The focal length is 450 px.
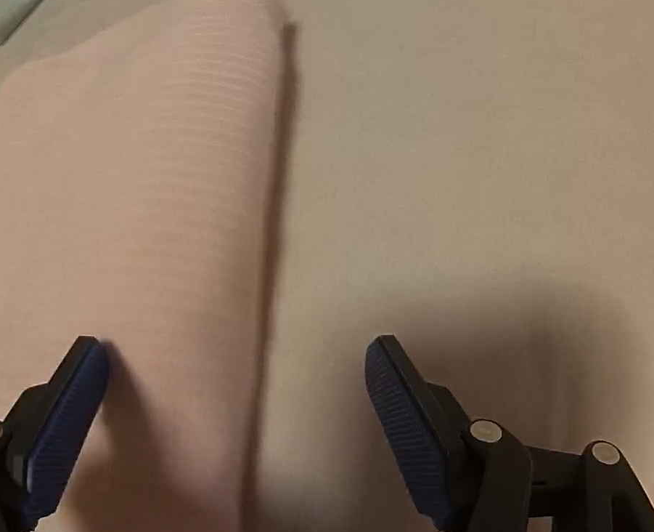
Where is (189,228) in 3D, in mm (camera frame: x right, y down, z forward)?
(-43, -12, 135)

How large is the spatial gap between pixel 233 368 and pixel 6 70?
0.415m

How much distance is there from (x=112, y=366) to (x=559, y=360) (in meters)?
0.132

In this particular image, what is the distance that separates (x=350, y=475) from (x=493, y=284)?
0.232ft

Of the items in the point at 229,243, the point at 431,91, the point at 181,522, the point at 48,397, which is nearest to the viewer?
the point at 48,397

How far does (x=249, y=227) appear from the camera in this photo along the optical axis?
0.483ft

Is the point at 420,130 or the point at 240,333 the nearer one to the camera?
the point at 240,333

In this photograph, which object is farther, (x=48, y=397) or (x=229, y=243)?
(x=229, y=243)

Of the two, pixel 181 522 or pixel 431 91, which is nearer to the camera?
pixel 181 522

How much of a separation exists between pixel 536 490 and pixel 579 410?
0.157ft

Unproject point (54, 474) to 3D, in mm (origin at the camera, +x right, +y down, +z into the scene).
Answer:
(-52, 44, 71)

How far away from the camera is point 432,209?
0.145 meters

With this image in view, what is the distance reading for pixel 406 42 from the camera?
0.173 m

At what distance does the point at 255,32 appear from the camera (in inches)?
6.79

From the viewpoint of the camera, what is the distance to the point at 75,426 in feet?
0.282

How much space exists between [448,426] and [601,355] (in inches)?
2.50

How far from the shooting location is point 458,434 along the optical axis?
0.082 metres

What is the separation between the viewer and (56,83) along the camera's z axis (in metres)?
0.201

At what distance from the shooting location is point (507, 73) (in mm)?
153

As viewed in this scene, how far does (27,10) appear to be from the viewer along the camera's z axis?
0.373 metres

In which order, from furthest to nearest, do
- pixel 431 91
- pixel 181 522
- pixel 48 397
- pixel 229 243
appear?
1. pixel 431 91
2. pixel 229 243
3. pixel 181 522
4. pixel 48 397

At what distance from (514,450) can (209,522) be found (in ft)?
0.291

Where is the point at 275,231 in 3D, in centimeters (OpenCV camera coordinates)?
(-1.9, -1.2, 16.1)
